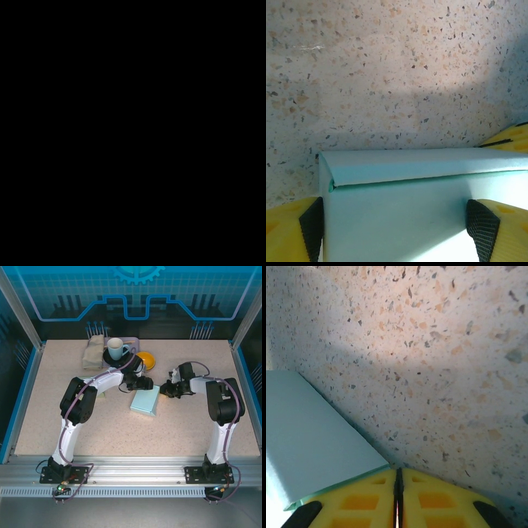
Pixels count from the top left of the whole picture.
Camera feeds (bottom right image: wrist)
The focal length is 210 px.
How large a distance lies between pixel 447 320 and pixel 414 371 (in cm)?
2.1

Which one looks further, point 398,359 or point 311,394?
point 311,394

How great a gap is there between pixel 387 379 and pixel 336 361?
0.129 ft

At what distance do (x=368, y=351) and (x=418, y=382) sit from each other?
3.0 centimetres

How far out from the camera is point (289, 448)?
3.30 inches

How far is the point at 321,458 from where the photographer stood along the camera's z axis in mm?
84

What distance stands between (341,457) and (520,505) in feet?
0.212

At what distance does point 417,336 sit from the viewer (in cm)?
7.8

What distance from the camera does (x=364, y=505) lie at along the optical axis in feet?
0.228

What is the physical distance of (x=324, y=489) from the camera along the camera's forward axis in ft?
0.239

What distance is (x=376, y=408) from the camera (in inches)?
3.89

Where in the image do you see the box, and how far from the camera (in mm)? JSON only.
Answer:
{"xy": [298, 435], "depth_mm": 91}

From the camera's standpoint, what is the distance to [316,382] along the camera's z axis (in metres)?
0.133

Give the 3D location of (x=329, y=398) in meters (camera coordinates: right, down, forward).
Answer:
(-0.040, 0.001, 0.126)

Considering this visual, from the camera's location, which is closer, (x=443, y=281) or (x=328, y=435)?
(x=443, y=281)

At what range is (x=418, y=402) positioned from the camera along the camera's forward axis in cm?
8.2

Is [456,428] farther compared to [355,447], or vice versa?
[355,447]

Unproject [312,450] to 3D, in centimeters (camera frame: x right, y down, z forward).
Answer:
(-3.5, 2.2, 8.6)
